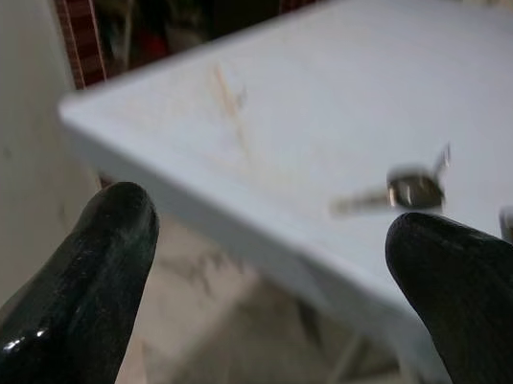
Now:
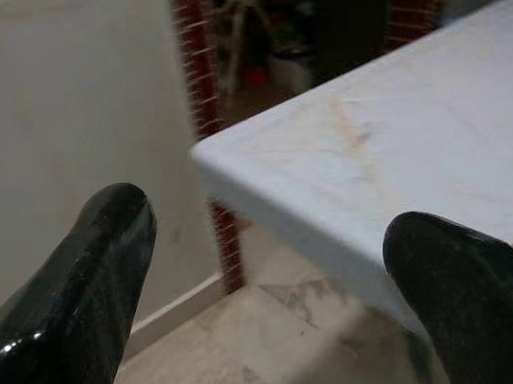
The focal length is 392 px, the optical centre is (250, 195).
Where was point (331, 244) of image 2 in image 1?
[196, 205]
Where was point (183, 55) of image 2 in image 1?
[60, 13]
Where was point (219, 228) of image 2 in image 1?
hidden
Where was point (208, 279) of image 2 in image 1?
hidden
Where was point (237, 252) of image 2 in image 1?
hidden
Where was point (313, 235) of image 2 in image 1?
[179, 196]
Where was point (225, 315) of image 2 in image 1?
hidden
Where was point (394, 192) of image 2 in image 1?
[261, 154]
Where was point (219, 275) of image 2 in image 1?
hidden
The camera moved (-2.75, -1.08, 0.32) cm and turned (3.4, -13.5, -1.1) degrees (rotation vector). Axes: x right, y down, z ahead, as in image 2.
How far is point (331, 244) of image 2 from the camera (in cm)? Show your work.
Match in image 1: (196, 205)
Lens distortion: small
With the camera's turn undone = (196, 205) rotated by (-3.4, 13.5, 1.1) degrees = (288, 228)
Shift in x = 288 - 331 = -43 px
Pixels from centre = 288 - 250 = 38 px
Depth = (focal length · move right - pixels from centre · move ahead) / shift = (392 · (-2.75) - 38 · 0.32) / (-43) = (-1078 - 12.16) / (-43) = -1090.16 / (-43) = 25.4 cm
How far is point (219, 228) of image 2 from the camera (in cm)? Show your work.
Match in image 1: hidden, so can't triangulate
Estimated depth ≈ 96.9 cm
